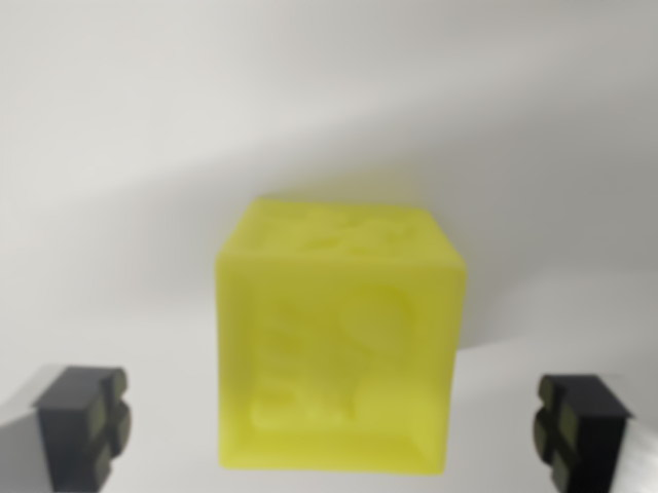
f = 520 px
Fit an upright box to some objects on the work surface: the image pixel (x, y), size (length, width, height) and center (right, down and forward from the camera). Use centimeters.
yellow cube block: [339, 324], [5.5, 5.2, 5.4], [0.3, 2.0, 14.0] cm

